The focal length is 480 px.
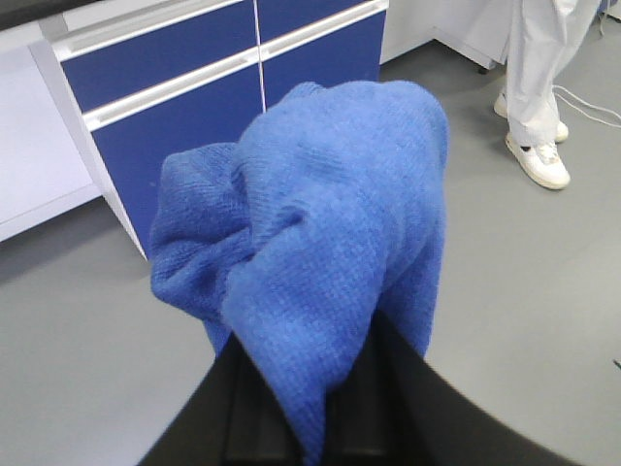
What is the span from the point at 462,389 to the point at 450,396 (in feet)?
3.866

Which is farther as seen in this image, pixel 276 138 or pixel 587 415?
pixel 587 415

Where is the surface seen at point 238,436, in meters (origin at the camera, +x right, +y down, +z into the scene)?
(-0.011, 0.035, 0.076)

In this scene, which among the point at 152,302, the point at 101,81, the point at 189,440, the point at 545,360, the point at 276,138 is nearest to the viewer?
the point at 189,440

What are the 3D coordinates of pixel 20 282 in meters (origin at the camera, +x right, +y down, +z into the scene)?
(-0.790, 0.182, 1.318)

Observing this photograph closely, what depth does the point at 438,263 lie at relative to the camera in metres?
0.130

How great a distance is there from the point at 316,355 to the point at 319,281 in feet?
0.043

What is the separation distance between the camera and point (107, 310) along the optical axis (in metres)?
1.264

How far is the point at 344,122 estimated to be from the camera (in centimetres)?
10.9

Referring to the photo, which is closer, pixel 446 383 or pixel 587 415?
pixel 446 383

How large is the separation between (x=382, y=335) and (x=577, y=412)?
48.40 inches

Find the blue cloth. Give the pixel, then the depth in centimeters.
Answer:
(311, 243), 8.8 centimeters

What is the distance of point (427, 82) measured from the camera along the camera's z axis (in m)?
1.953

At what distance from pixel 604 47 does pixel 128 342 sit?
224.9 cm

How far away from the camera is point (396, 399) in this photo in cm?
8.1

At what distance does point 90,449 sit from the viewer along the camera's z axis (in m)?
1.042

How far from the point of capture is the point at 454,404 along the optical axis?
75 millimetres

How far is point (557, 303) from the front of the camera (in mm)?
1278
